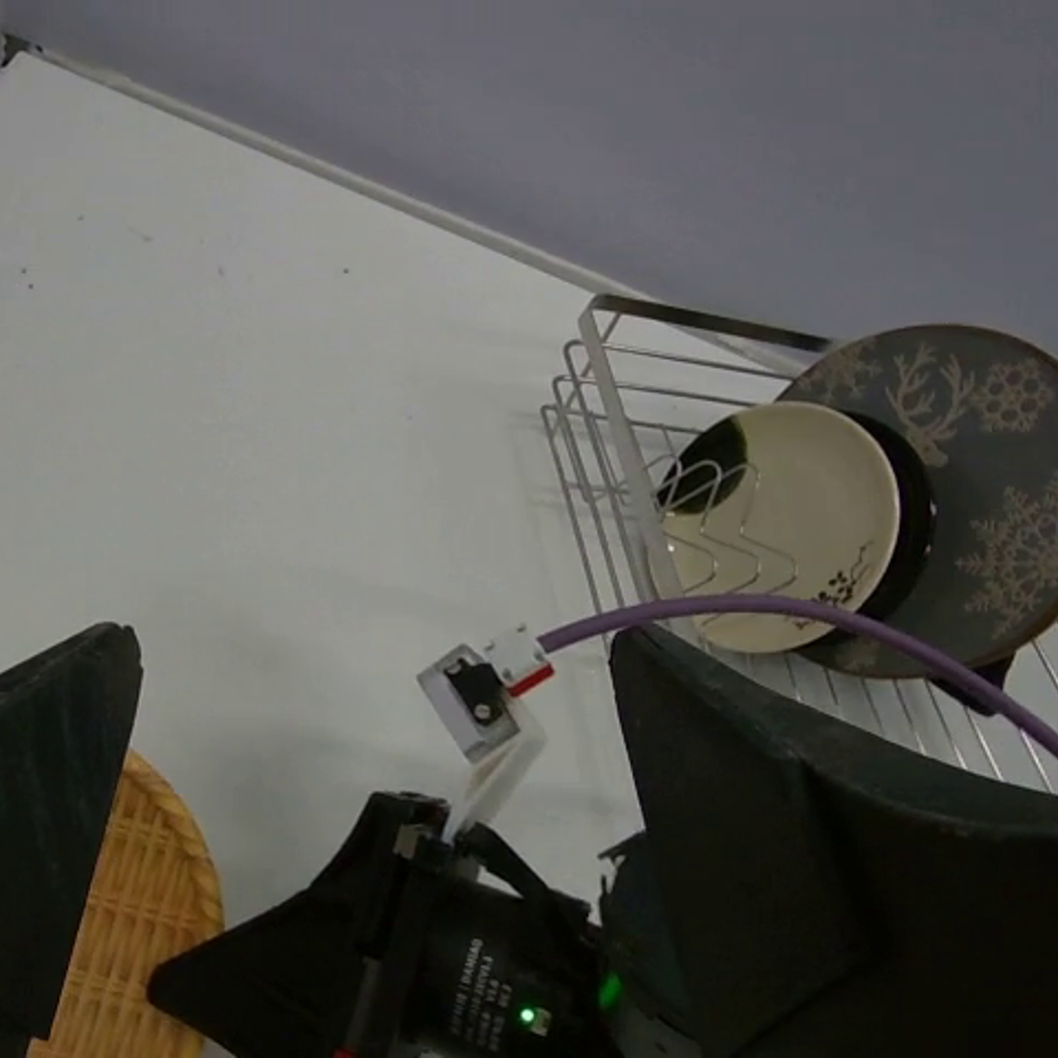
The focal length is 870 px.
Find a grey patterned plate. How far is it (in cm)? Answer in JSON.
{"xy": [1003, 428], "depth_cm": 46.6}
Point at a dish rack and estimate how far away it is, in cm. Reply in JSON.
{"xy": [699, 384], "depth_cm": 67.8}
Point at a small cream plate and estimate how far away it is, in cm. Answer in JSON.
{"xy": [779, 505], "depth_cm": 50.1}
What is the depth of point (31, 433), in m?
0.444
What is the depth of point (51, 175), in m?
0.540
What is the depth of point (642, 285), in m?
0.728
